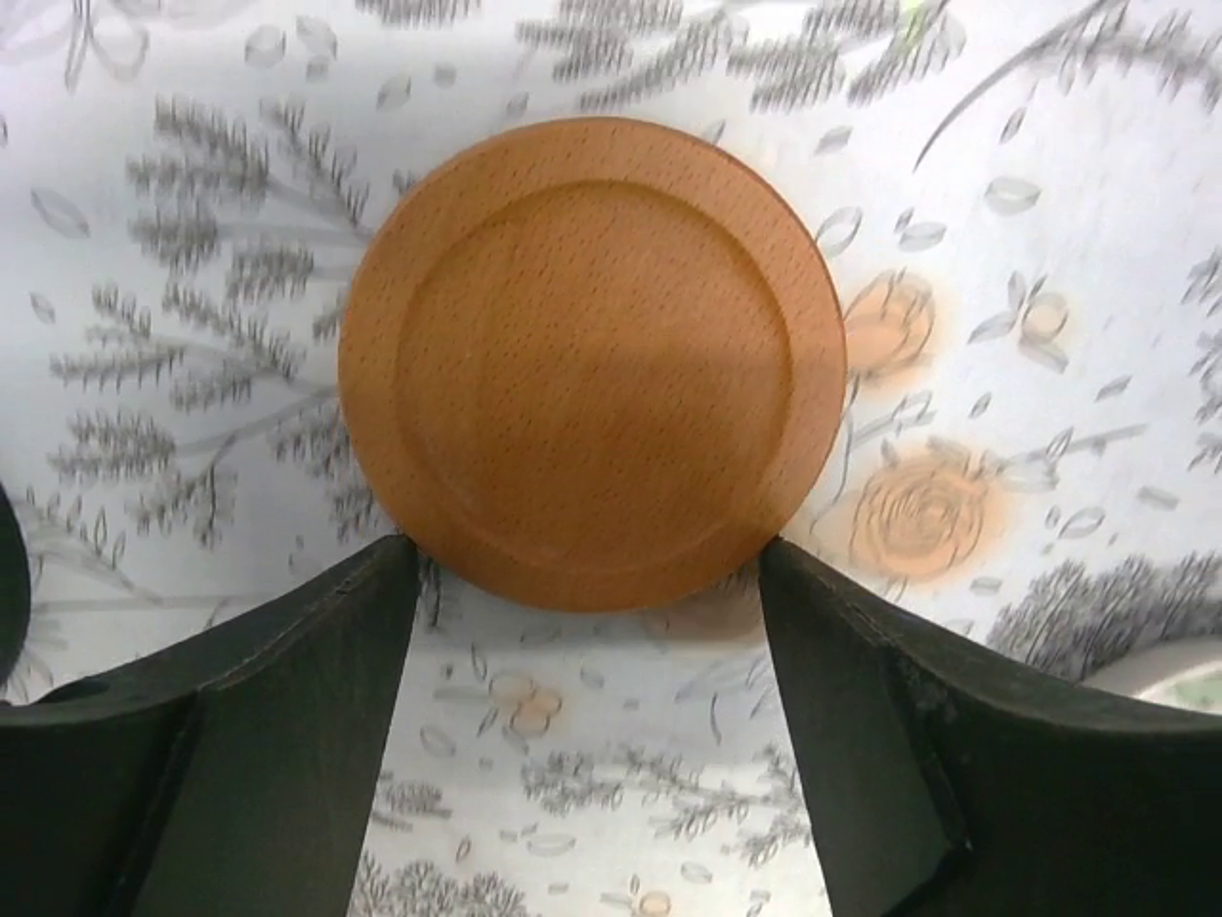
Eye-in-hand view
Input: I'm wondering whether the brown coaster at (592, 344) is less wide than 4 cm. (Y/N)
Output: N
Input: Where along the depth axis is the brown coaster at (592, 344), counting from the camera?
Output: 13.1 cm
